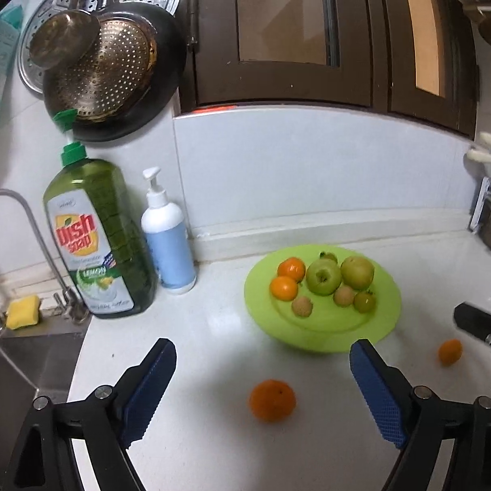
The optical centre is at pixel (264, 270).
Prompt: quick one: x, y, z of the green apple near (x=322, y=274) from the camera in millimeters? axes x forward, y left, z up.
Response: [323, -79, 0]

